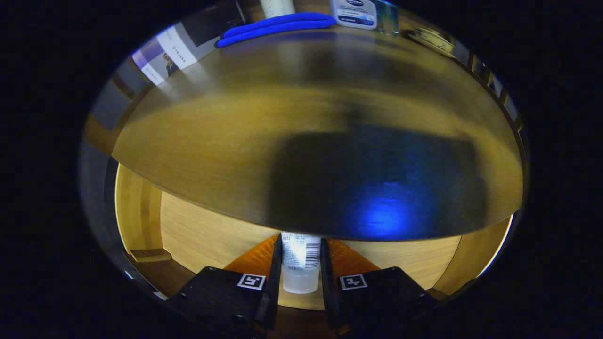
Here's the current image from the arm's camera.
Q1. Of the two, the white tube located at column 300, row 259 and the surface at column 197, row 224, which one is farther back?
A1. The surface at column 197, row 224.

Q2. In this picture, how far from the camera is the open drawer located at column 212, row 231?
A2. 16 cm.

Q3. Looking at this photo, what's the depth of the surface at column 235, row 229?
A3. 16 cm.

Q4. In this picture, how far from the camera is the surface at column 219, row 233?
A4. 16 cm.

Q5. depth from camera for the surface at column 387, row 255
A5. 13 cm.

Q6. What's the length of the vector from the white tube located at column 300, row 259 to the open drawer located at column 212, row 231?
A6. 12 cm.

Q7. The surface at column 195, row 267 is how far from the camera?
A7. 15 cm.

